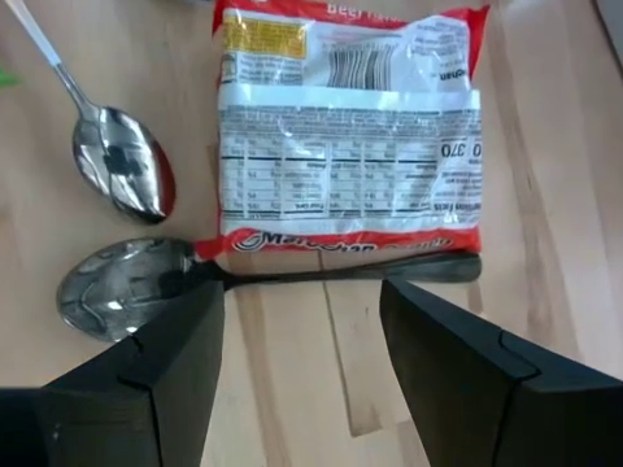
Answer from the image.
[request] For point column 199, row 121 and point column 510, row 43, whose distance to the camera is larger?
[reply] point column 510, row 43
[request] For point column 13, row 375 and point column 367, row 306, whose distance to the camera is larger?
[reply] point column 367, row 306
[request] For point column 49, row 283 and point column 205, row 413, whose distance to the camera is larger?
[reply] point column 49, row 283
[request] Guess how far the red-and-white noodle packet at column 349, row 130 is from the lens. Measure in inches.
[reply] approx. 7.1 in
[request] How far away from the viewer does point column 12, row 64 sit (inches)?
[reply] approx. 6.6 in
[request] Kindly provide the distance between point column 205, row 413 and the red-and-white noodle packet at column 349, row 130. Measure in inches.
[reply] approx. 5.2 in
